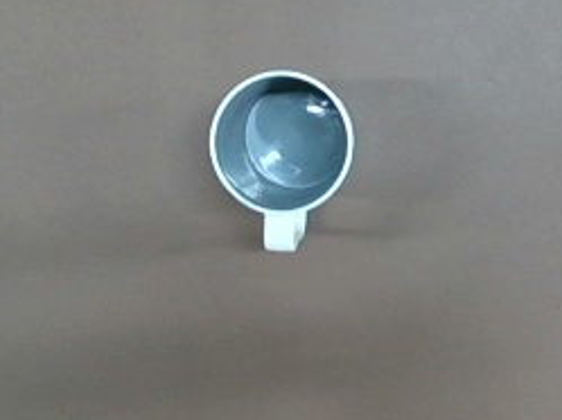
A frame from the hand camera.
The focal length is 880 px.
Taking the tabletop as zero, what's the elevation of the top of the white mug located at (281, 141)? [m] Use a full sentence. The top of the white mug located at (281, 141) is 0.077 meters above the tabletop.
